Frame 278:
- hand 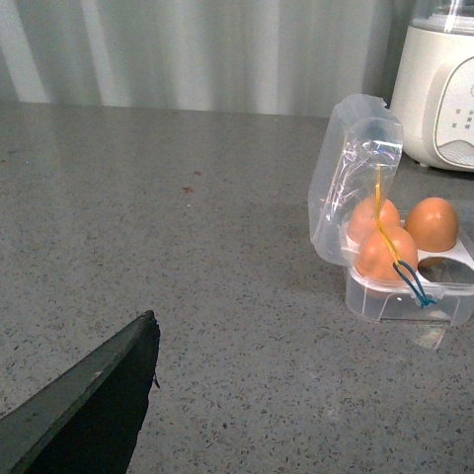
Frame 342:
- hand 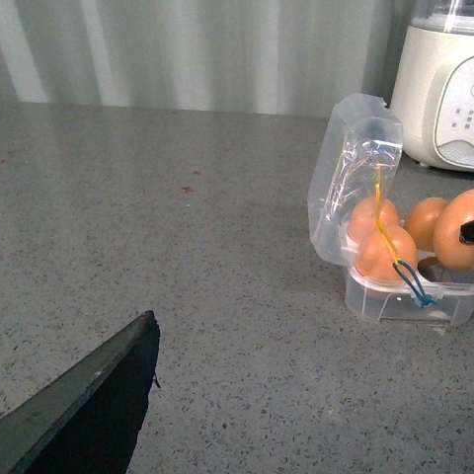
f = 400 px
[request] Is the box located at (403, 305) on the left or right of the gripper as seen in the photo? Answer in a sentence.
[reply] That's right.
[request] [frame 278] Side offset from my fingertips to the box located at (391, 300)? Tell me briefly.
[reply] Should be 2.5 inches right.
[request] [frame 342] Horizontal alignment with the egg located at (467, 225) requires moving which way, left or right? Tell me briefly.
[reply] The egg located at (467, 225)? right.
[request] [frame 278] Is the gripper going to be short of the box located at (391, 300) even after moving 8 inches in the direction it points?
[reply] no
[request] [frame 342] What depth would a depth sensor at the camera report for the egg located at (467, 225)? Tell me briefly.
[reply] About 9.4 inches from the camera.
